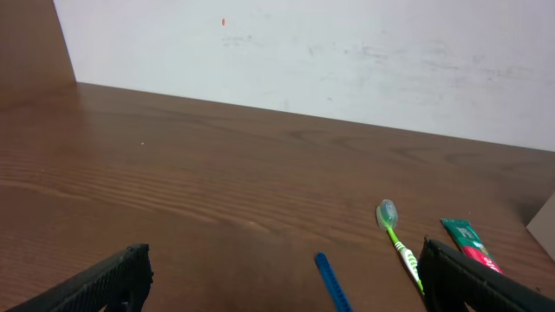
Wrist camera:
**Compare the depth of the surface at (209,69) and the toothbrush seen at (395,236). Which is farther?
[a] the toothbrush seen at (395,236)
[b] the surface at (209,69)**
[b]

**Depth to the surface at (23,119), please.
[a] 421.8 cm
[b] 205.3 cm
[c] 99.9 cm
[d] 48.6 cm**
[d]

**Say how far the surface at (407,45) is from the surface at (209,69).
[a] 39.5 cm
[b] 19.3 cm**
[a]

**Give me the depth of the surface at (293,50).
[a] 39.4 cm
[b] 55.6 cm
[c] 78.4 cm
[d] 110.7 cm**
[b]

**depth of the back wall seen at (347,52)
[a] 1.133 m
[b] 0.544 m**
[b]

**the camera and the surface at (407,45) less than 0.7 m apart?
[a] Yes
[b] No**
[a]

